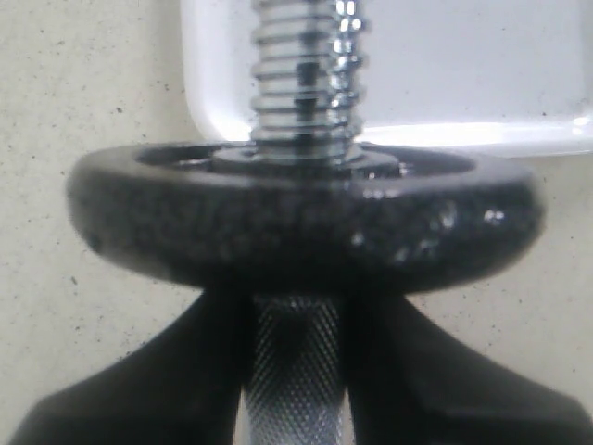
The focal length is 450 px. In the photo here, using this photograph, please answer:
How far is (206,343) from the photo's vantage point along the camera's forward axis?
8.0 cm

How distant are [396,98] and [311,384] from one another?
142mm

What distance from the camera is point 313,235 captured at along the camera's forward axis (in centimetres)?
8.1

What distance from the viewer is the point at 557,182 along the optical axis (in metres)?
0.206

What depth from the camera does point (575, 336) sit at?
0.200 meters

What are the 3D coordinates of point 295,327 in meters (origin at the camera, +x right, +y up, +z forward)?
(0.000, -0.027, 0.097)

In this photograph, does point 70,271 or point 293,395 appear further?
point 70,271

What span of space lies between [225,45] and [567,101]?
0.156 metres

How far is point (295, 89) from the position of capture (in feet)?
0.312

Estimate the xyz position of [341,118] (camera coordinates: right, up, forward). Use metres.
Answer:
(0.010, 0.018, 0.098)

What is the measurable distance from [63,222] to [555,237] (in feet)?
0.688

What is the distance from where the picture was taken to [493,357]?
19.7 centimetres

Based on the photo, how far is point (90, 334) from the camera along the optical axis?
18.3cm

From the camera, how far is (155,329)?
185mm

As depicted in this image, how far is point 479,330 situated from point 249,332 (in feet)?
0.443

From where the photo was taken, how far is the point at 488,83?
20.8 centimetres

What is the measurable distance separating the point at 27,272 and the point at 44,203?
0.092 ft

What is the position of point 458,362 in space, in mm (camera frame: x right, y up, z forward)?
(26, -25, 73)

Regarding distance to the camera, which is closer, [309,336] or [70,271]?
[309,336]

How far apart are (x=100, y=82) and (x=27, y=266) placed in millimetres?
81

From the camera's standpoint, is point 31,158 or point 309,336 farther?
point 31,158
